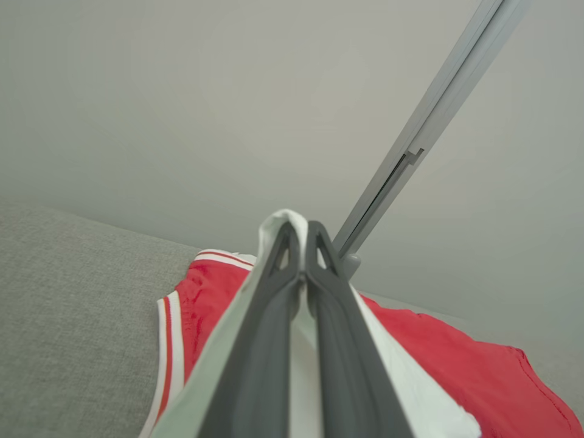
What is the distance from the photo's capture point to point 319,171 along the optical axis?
53.1cm

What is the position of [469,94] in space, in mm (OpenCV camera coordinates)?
(294, -206, 466)

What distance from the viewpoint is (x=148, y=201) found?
561mm

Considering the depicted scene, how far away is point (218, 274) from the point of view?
27.9cm

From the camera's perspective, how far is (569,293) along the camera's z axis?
70.6 centimetres

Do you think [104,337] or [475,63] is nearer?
[104,337]

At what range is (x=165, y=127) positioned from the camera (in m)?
0.49

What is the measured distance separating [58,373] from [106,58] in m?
0.44

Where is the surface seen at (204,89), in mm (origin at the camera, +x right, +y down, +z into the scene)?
(-135, -201, 460)

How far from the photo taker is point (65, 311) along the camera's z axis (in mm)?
198

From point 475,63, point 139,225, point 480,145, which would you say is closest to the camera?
point 475,63

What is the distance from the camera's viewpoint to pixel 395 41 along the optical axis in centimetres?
42.3

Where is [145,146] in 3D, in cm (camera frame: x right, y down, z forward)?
(-24.5, -12.2, 50.7)

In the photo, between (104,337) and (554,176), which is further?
(554,176)

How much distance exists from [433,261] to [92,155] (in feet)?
2.29

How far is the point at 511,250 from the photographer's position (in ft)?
2.08

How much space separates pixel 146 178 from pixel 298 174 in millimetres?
270

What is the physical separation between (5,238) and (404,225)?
1.904 ft

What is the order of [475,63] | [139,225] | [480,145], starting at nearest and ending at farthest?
[475,63] < [480,145] < [139,225]

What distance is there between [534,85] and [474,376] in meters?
0.47

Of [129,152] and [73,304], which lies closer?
[73,304]

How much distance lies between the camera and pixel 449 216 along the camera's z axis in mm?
587

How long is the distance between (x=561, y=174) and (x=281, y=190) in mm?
547
